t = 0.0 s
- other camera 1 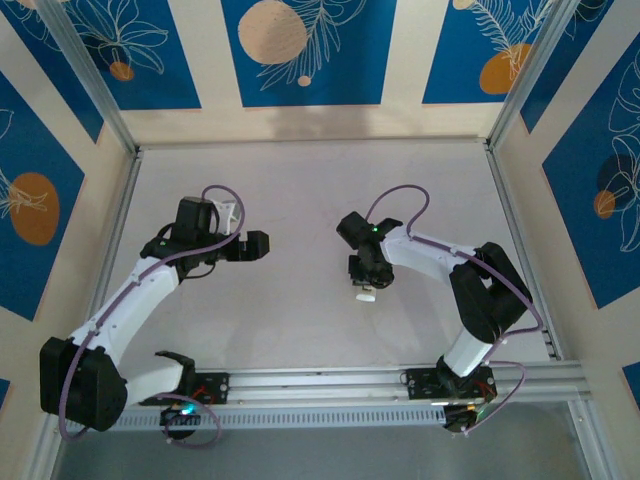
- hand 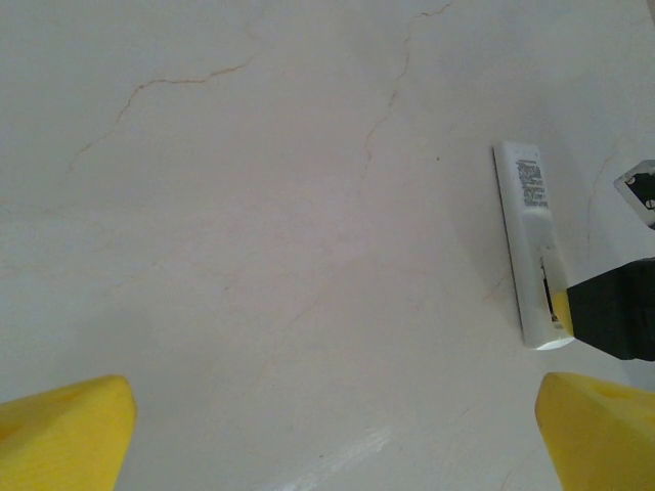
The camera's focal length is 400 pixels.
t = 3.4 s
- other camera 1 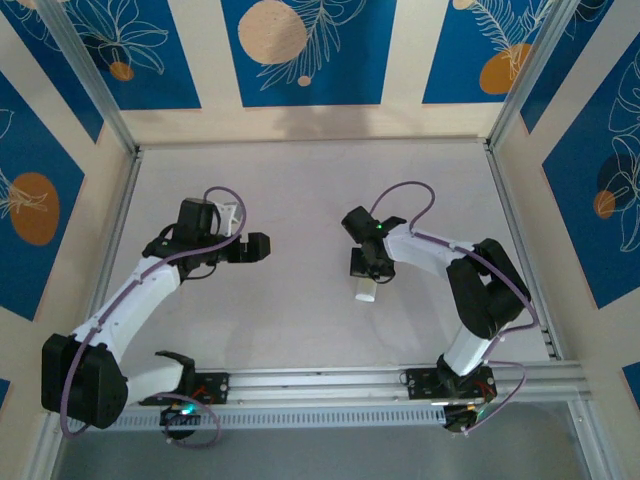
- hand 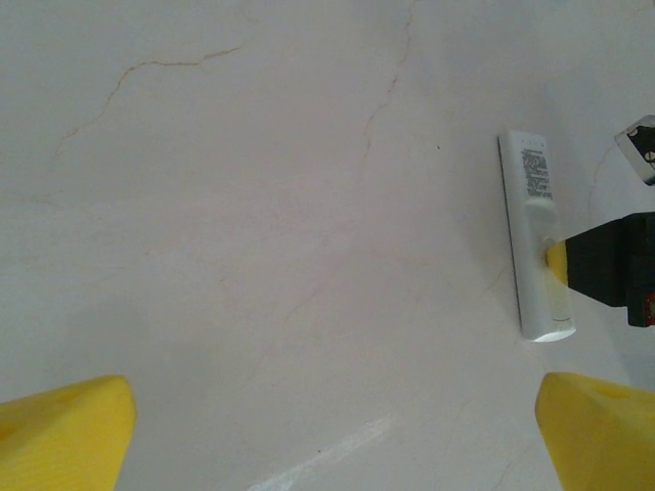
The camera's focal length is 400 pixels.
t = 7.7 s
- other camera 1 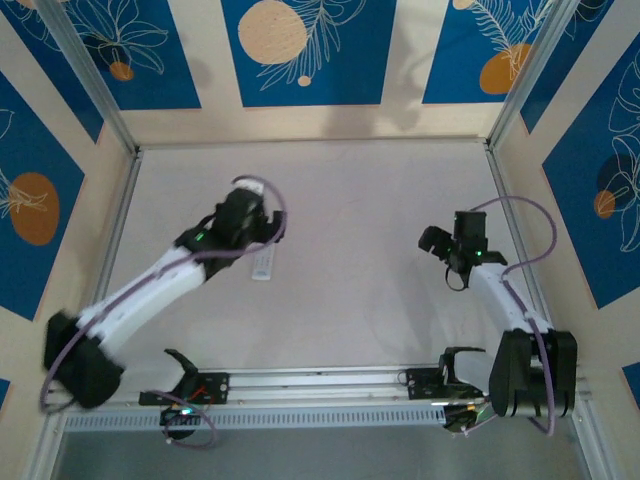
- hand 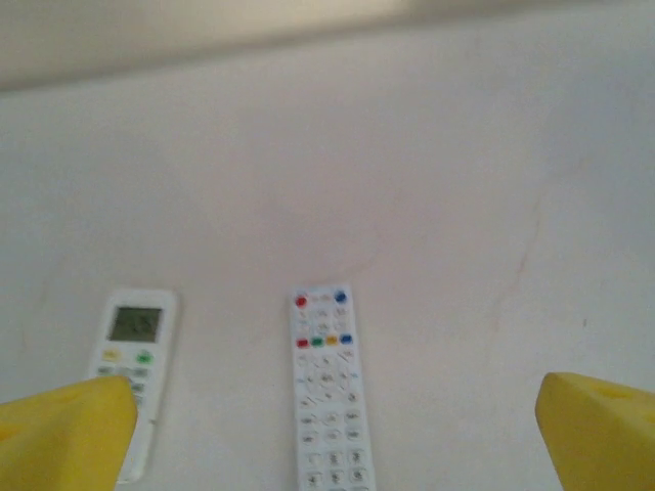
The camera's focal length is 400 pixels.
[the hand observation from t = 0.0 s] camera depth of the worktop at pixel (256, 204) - 252 millimetres.
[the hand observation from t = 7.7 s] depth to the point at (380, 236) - 346 millimetres.
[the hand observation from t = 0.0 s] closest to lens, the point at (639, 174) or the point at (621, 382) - The point at (639, 174).
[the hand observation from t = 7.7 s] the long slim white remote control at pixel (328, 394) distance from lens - 289 millimetres.
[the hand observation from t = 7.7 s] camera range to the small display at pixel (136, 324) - 318 millimetres.
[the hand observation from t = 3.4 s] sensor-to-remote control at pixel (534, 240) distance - 328 millimetres.
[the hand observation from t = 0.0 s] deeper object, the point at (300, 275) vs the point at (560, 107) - The point at (560, 107).
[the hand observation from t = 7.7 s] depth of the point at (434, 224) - 349 millimetres.
